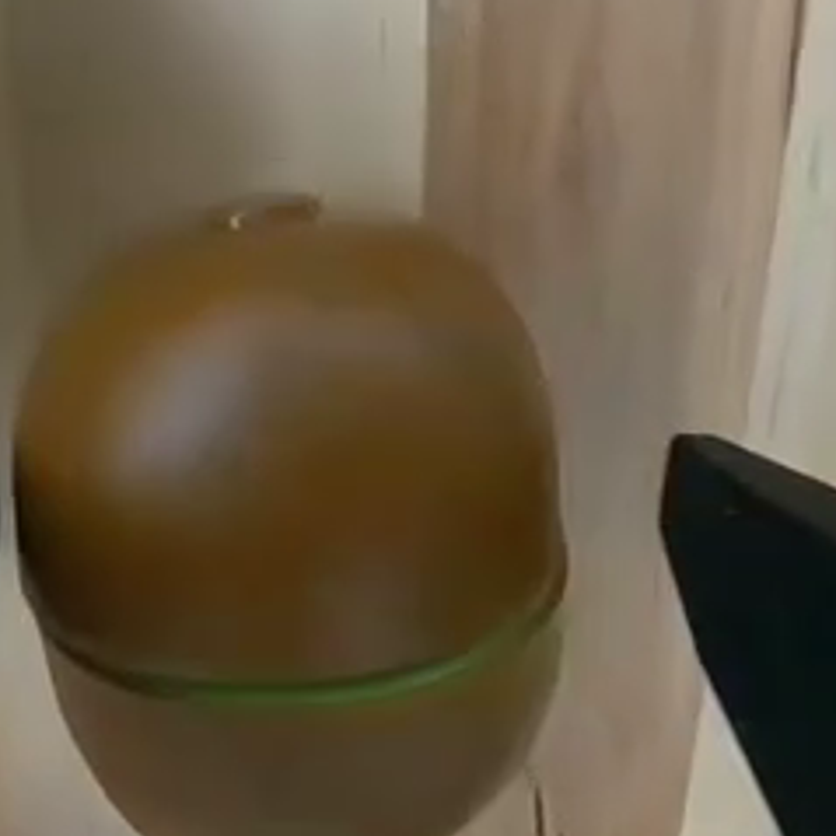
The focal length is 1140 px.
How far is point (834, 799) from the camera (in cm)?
8.2
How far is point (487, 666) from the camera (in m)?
0.101
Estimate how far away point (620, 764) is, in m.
0.165
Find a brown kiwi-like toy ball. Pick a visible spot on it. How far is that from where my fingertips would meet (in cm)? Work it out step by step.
Where the fingertips would meet: at (357, 495), depth: about 11.0 cm
Brown kiwi-like toy ball: at (288, 438), depth: about 9.3 cm
Forward = object depth - fingertip depth = 9.3 - 11.0 = -1.7 cm
Right of the fingertips: about -0.7 cm
Down from the fingertips: about -0.7 cm
Straight-line distance = sqrt(forward^2 + right^2 + down^2) = sqrt((-1.7)^2 + (-0.7)^2 + (-0.7)^2) = 2.0 cm
